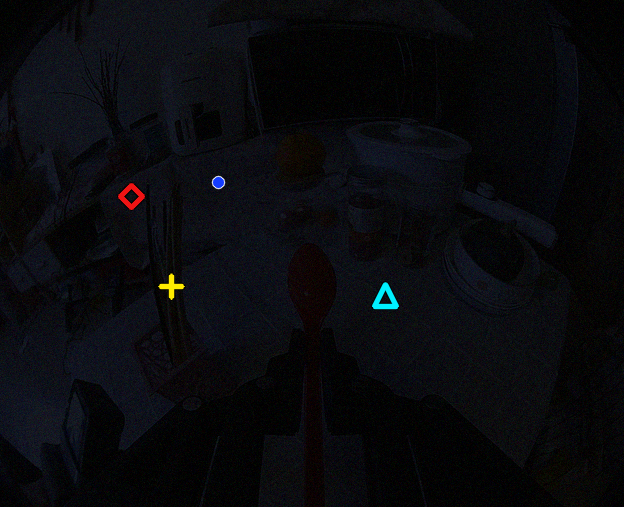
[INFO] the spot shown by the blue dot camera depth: 586 mm
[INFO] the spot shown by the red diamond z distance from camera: 540 mm
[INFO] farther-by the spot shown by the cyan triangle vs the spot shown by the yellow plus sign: 137 mm
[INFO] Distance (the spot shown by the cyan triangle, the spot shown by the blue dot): 522 mm
